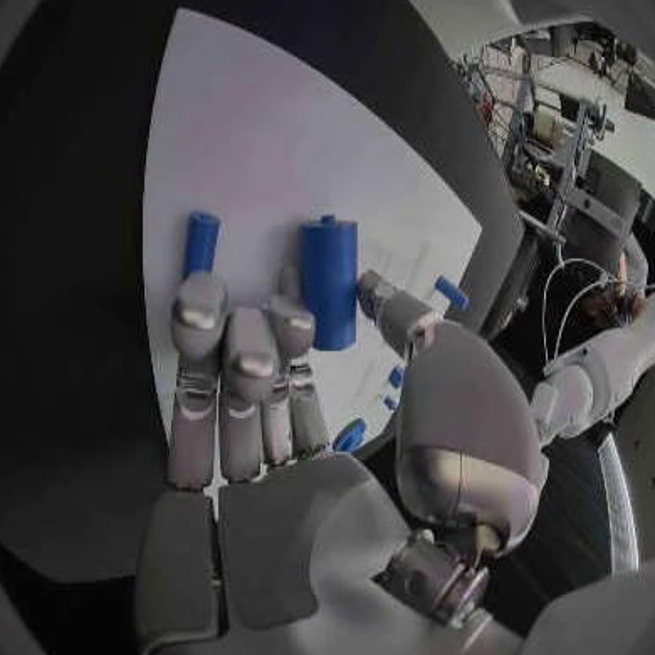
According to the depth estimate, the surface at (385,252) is 0.181 metres from the camera.
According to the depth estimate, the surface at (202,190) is 0.089 metres from the camera.
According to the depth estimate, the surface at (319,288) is 0.121 metres from the camera.
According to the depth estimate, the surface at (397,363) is 0.304 metres from the camera.
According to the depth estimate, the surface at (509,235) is 0.408 metres from the camera.
